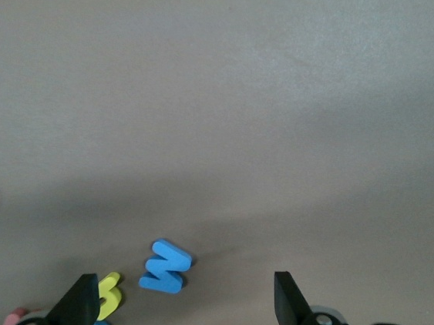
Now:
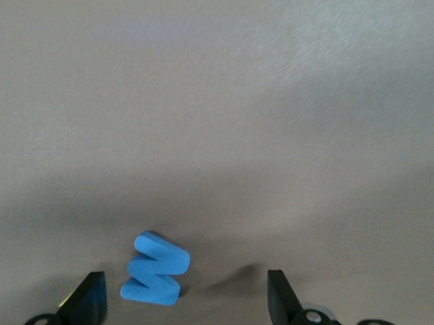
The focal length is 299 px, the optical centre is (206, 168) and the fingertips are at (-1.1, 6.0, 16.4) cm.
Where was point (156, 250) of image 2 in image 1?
[168, 253]
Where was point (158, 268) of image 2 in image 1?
[168, 266]
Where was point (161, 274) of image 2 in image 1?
[170, 271]
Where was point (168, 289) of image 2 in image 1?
[174, 281]
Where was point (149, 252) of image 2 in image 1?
[162, 253]
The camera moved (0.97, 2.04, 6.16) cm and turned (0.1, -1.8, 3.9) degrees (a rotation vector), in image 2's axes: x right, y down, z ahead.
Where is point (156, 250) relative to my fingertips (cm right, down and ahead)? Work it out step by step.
In image 1: (168, 253)
Lens distortion: small
Corrected for the turn = (168, 253) rotated by (-0.1, 1.8, -3.9) degrees = (183, 255)
Shift in x = 183 - 156 = 27 px
Pixels from centre = 183 - 206 = -23 px
Depth = (focal length * move right - pixels from centre * move ahead) / shift = (299 * 0.97 - (-23) * 6.16) / 27 = (290.03 - (-141.68)) / 27 = 431.71 / 27 = 16.0 cm
Right of the camera = (x - centre x) * depth / focal length = (156 - 206) * 16.0 / 299 = -2.7 cm
Down from the camera = (y - centre y) * depth / focal length = (250 - 168) * 16.0 / 299 = 4.4 cm
From the fingertips = (right, down, depth) - fingertips = (-2.7, 4.4, 16.0) - (-1.1, 6.0, 16.4) = (-1.6, -1.6, -0.4) cm
Between the fingers? maybe
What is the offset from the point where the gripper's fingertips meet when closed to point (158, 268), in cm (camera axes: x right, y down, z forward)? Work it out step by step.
In image 1: (168, 266)
Lens distortion: small
Corrected for the turn = (168, 266) rotated by (-0.1, 1.8, -3.9) degrees = (184, 268)
Shift in x = 184 - 158 = 26 px
Pixels from centre = 184 - 206 = -22 px
Depth = (focal length * move right - pixels from centre * move ahead) / shift = (299 * 0.97 - (-22) * 6.16) / 26 = (290.03 - (-135.52)) / 26 = 425.55 / 26 = 16.4 cm
Right of the camera = (x - centre x) * depth / focal length = (158 - 206) * 16.4 / 299 = -2.6 cm
Down from the camera = (y - centre y) * depth / focal length = (268 - 168) * 16.4 / 299 = 5.5 cm
From the fingertips = (right, down, depth) - fingertips = (-2.6, 5.5, 16.4) - (-1.1, 6.0, 16.4) = (-1.5, -0.5, 0.0) cm
Between the fingers? yes
